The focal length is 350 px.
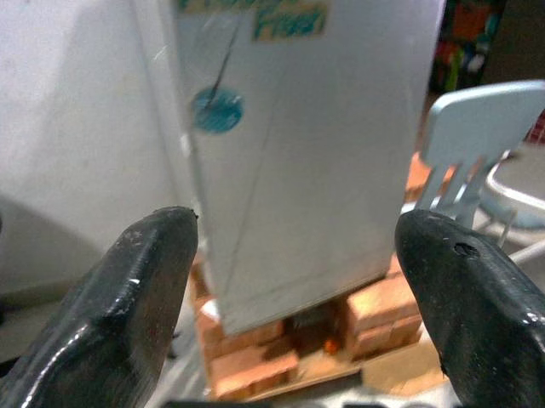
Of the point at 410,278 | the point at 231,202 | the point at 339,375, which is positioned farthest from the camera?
the point at 339,375

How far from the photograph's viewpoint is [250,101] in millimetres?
493

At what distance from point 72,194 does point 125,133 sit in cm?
23.4

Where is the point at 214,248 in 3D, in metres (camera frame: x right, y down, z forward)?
(-0.108, 0.078, 0.603)

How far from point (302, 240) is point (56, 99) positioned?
2.296 feet

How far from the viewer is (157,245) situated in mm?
72

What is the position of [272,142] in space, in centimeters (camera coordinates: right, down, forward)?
(-0.7, -9.6, 54.0)

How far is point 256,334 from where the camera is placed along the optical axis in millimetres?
863

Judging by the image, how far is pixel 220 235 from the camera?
1.946ft

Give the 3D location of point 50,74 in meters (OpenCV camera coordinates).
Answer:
(-0.539, -0.310, 0.823)

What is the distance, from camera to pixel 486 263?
0.225ft

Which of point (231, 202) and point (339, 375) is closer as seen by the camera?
point (231, 202)

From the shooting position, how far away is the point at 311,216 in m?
0.658

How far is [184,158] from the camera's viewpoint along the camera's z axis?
20.69 inches

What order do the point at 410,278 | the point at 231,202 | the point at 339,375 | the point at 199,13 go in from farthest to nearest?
the point at 339,375, the point at 231,202, the point at 199,13, the point at 410,278

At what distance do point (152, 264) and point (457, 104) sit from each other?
2.685 ft

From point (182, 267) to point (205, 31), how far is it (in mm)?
414

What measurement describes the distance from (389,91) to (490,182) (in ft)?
1.485

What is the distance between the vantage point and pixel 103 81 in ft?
2.828

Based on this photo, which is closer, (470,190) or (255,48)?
(255,48)

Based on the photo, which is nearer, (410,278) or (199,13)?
(410,278)

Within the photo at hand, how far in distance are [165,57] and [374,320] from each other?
703 mm

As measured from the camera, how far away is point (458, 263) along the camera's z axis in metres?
0.073
